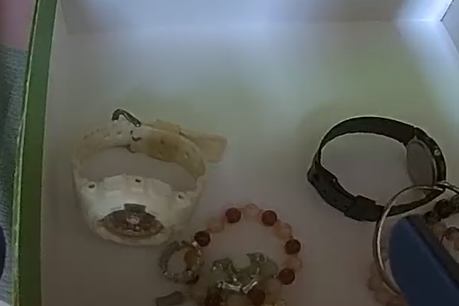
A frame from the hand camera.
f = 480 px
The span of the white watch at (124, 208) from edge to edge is 59 millimetres.
